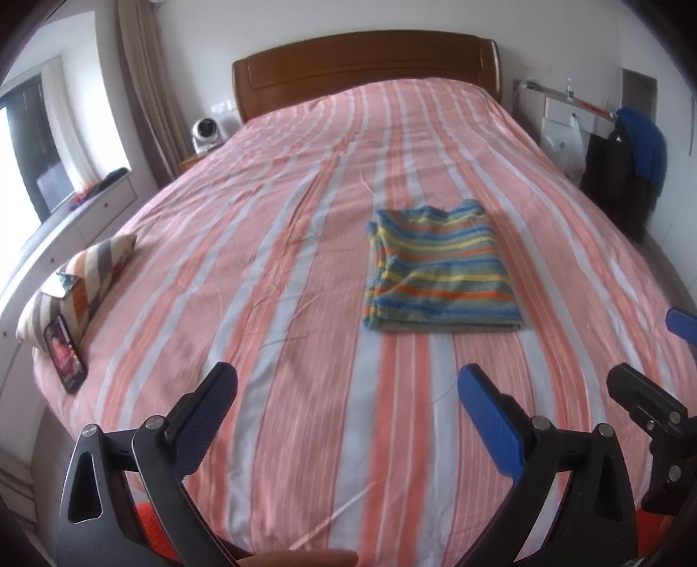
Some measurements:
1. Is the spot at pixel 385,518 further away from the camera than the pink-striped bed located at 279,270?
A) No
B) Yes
A
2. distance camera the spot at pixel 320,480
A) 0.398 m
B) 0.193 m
B
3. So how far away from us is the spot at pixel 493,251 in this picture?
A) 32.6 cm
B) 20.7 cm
A
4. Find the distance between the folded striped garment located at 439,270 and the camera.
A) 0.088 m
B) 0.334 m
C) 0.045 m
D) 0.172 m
B
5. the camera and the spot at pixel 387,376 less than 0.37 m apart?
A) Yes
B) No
A
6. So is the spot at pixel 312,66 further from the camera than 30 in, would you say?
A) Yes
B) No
A
